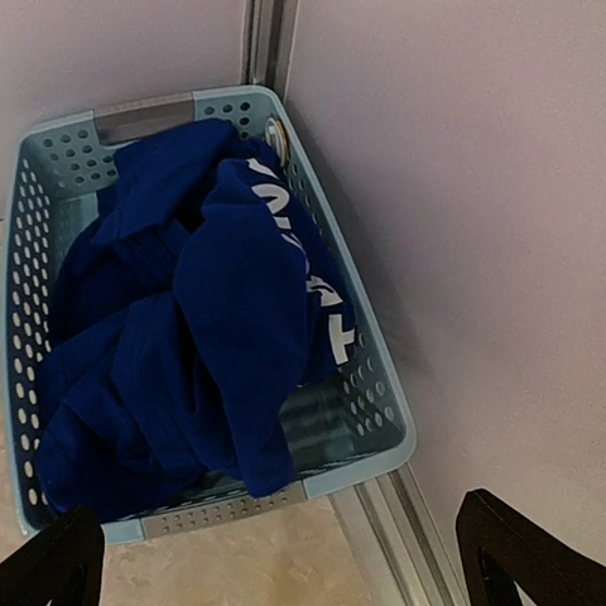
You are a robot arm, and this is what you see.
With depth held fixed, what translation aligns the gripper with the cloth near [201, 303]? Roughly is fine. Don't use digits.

Left by thirty-one millimetres / up by nine millimetres.

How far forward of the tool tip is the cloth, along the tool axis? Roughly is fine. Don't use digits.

One hundred seven millimetres.

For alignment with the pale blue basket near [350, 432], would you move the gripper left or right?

Right.

